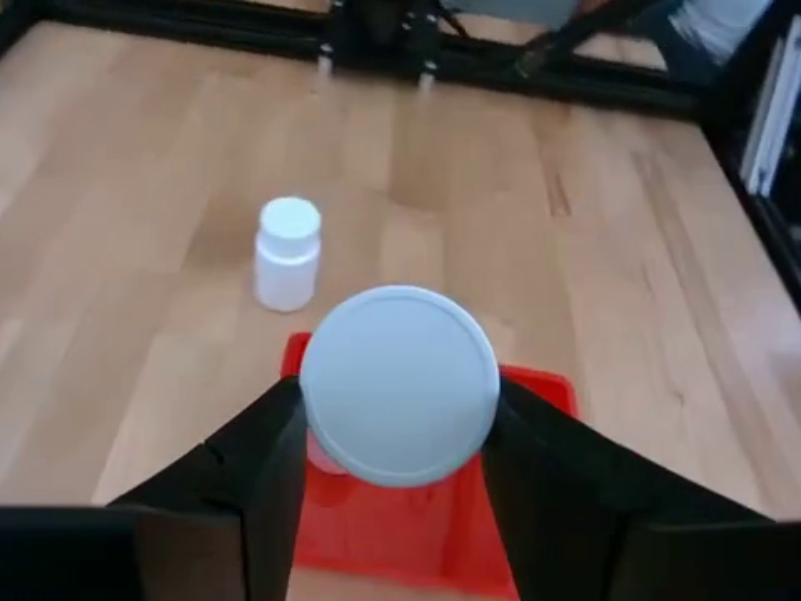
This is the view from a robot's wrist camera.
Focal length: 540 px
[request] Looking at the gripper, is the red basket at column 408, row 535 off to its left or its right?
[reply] Easy: right.
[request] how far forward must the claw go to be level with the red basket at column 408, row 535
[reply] Something like 12.1 centimeters.
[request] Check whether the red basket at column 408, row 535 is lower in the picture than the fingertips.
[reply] Yes.
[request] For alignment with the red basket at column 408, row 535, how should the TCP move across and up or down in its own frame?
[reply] You'd move 3.1 centimeters to the right and 14.8 centimeters down.
